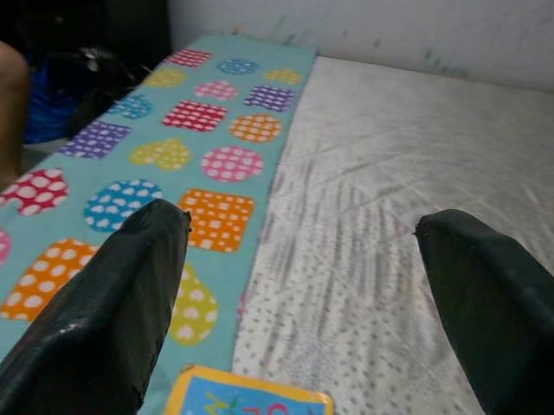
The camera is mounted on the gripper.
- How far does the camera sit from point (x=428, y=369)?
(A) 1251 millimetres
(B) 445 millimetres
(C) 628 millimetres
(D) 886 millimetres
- (B) 445 millimetres
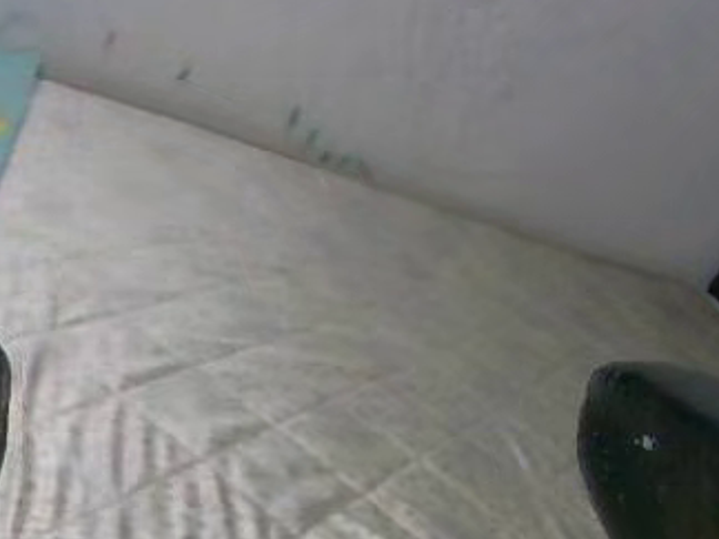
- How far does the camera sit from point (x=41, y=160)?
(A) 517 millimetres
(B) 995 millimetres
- (B) 995 millimetres
